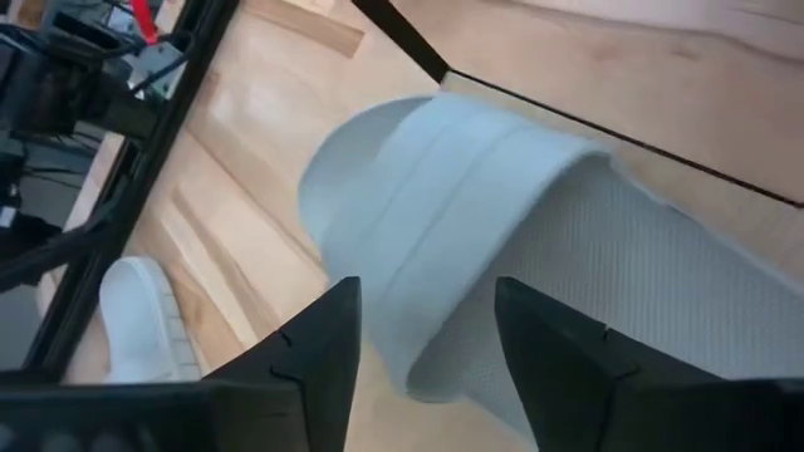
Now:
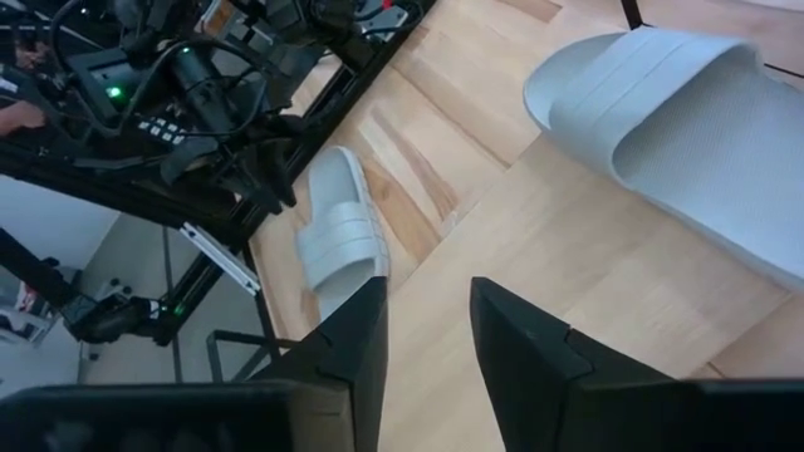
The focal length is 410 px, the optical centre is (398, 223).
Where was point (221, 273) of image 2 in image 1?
hidden
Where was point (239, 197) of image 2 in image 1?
[38, 327]
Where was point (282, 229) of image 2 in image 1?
[95, 368]
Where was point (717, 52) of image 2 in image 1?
[546, 180]
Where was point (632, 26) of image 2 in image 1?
[437, 79]
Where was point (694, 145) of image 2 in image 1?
hidden
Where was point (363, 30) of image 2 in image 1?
[130, 85]
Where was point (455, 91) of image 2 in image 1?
[259, 162]
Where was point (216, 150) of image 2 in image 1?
out of view
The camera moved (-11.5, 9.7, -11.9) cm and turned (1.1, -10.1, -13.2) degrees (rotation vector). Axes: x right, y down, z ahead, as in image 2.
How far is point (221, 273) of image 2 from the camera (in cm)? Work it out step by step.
In image 1: hidden, so can't triangulate
Depth ≈ 73.5 cm
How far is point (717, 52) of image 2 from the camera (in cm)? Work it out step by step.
In image 1: (546, 180)
Lens distortion: small
Corrected for the turn = (546, 180) rotated by (-1.1, 10.1, 13.2) degrees = (639, 231)
Parallax in y = 231 − 52 = 179 px
Pixels from centre = 231 − 223 = 8 px
Depth = (focal length × move down − pixels from centre × move ahead) ÷ parallax = (410 × 9.7 − 8 × (-11.9)) ÷ 179 = (3977 − (-95.2)) ÷ 179 = 4072.2 ÷ 179 = 22.7 cm
